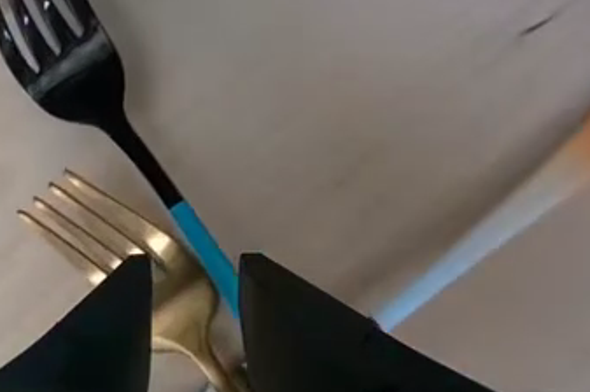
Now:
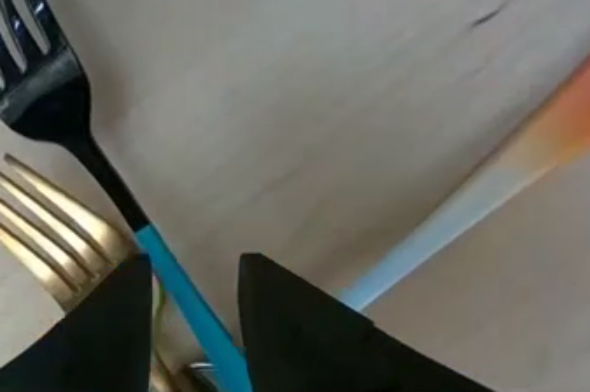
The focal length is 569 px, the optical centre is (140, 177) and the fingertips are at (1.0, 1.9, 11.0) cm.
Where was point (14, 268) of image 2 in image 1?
[70, 274]
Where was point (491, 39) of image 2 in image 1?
[541, 46]
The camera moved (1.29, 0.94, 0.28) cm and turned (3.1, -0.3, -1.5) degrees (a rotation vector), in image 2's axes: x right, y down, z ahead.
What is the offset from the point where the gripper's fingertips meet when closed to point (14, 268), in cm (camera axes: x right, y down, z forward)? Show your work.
In image 1: (70, 274)
Lens distortion: small
Corrected for the turn = (70, 274) rotated by (-3.1, 0.3, 1.5) degrees = (69, 304)
Parallax in x = 69 - 14 = 55 px
Pixels from centre = 69 - 140 = -71 px
Depth = (focal length × move right - pixels from centre × move ahead) / parallax = (569 × 1.29 - (-71) × 0.28) / 55 = (734.01 - (-19.88)) / 55 = 753.89 / 55 = 13.7 cm
Right of the camera = (x - centre x) × depth / focal length = (14 - 140) × 13.7 / 569 = -3.0 cm
Down from the camera = (y - centre y) × depth / focal length = (268 - 177) × 13.7 / 569 = 2.2 cm
From the fingertips = (right, down, depth) - fingertips = (-3.0, 2.2, 13.7) - (1.0, 1.9, 11.0) = (-4.0, 0.3, 2.7) cm
Would the fingertips close on that exact spot? no
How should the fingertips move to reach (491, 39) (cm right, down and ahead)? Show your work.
In image 1: (541, 46)
Lens distortion: small
Corrected for the turn = (541, 46) rotated by (-3.1, 0.3, 1.5) degrees = (544, 88)
Parallax in x = 544 - 491 = 53 px
Pixels from centre = 544 - 140 = 404 px
Depth = (focal length × move right - pixels from centre × move ahead) / parallax = (569 × 1.29 - 404 × 0.28) / 53 = (734.01 - 113.12) / 53 = 620.89 / 53 = 11.7 cm
Right of the camera = (x - centre x) × depth / focal length = (491 - 140) × 11.7 / 569 = 7.2 cm
Down from the camera = (y - centre y) × depth / focal length = (39 - 177) × 11.7 / 569 = -2.8 cm
From the fingertips = (right, down, depth) - fingertips = (7.2, -2.8, 11.7) - (1.0, 1.9, 11.0) = (6.2, -4.7, 0.7) cm
Would the fingertips close on that exact spot? no
